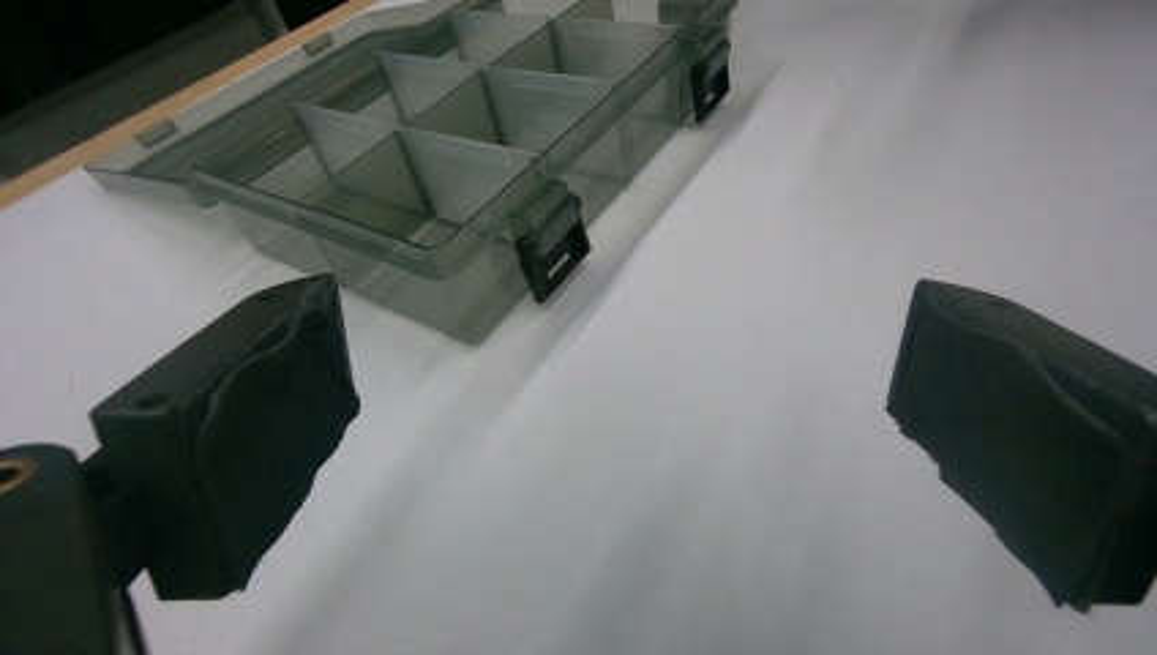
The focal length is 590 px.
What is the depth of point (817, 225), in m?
0.203
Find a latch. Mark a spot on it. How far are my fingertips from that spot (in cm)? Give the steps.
Where the fingertips would meet: at (604, 301), depth ≈ 10.8 cm
Latch: at (552, 244), depth ≈ 18.4 cm
Forward = object depth - fingertip depth = 18.4 - 10.8 = 7.6 cm
Right of the fingertips ≈ -1.3 cm
Down from the fingertips ≈ -2.1 cm
Straight-line distance = √(forward² + right² + down²) = √(7.6² + (-1.3)² + (-2.1)²) = 8.0 cm
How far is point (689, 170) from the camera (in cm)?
23.7
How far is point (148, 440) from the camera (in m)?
0.063
